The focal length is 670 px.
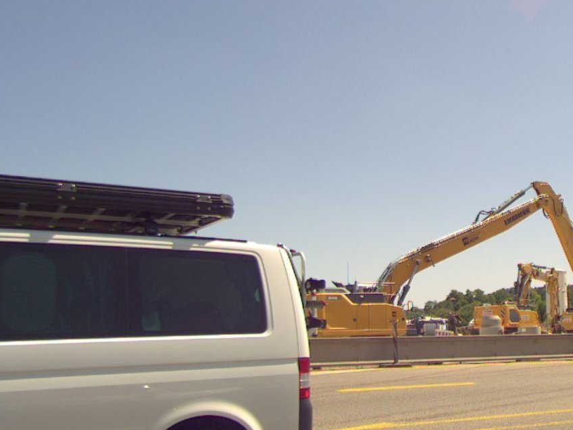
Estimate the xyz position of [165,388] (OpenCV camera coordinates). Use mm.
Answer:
(-765, 1068, 4356)

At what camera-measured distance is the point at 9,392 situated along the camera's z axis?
4021 millimetres

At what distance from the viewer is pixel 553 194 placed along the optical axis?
2960 cm

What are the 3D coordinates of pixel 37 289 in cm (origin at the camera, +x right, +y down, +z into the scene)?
(-148, 45, 431)

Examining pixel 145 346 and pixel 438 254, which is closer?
pixel 145 346

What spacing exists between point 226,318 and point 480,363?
1341cm

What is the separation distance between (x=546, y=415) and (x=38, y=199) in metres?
6.87

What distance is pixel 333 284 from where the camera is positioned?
5.15m

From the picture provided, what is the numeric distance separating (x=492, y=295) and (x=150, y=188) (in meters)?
45.7

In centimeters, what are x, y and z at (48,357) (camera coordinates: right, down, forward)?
(-139, 82, 416)

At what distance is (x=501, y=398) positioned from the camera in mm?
10022

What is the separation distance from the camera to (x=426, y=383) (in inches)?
487

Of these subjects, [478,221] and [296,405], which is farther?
[478,221]

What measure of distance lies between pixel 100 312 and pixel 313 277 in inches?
66.8

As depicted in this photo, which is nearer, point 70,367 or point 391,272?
point 70,367

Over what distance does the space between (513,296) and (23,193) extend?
4370cm

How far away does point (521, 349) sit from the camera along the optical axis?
63.2 ft

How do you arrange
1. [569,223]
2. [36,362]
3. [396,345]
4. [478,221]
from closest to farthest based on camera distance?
[36,362] → [396,345] → [478,221] → [569,223]

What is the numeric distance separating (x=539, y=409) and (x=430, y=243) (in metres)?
17.9

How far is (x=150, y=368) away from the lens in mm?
4361

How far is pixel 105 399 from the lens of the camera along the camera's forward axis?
423 centimetres

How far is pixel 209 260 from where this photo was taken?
4856mm

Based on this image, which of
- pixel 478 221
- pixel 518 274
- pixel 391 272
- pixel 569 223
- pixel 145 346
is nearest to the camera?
pixel 145 346
